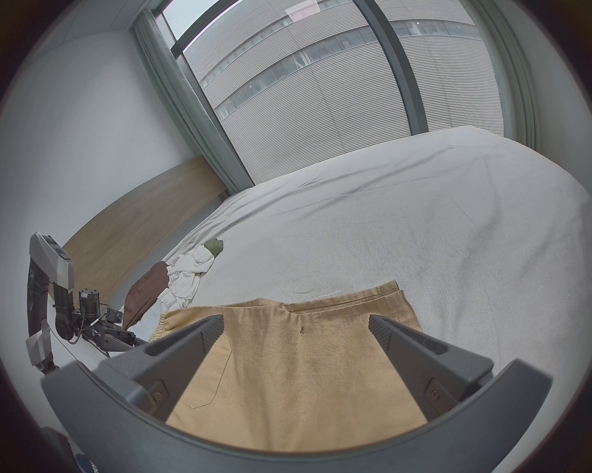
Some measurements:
[request] Checking: how far is the spot at pixel <154, 216> from my camera right now?
[reply] 82.7 centimeters
[request] For this image, is the camera closer to the spot at pixel <307, 246> or not, when compared with the spot at pixel <264, 96>? Answer yes or no.
[reply] yes
[request] If you measured straight from the spot at pixel <283, 162> to the spot at pixel <328, 116> with a ruler, what would you get?
[reply] 49.1 centimeters
[request] What's the range from the camera to the spot at pixel <283, 162>?
[reply] 120.9 centimeters
[request] Looking at this photo, would you say the spot at pixel <232, 140> is nearer to the camera than the spot at pixel <328, 116>? Answer yes or no.
[reply] no
